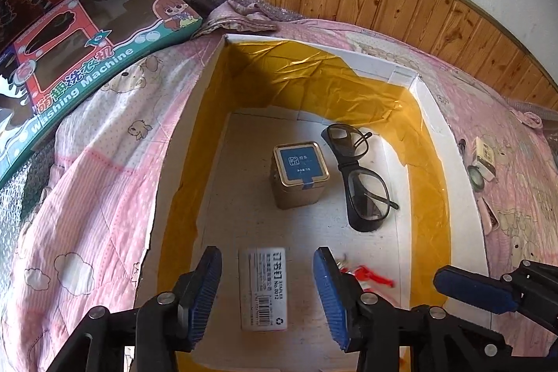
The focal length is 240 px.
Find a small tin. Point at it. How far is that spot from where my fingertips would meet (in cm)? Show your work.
Where the fingertips would meet: at (266, 252), depth: about 13.1 cm
Small tin: at (298, 174), depth: about 21.9 cm
Forward = object depth - fingertip depth = 21.9 - 13.1 = 8.8 cm
Right of the fingertips: about 2.9 cm
Down from the fingertips: about -4.9 cm
Total distance = sqrt(forward^2 + right^2 + down^2) = sqrt(8.8^2 + 2.9^2 + (-4.9)^2) = 10.5 cm
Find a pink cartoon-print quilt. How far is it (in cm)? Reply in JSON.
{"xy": [83, 245], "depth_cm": 21.7}
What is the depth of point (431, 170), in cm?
19.8
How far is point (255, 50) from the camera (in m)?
0.22
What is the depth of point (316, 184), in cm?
21.9
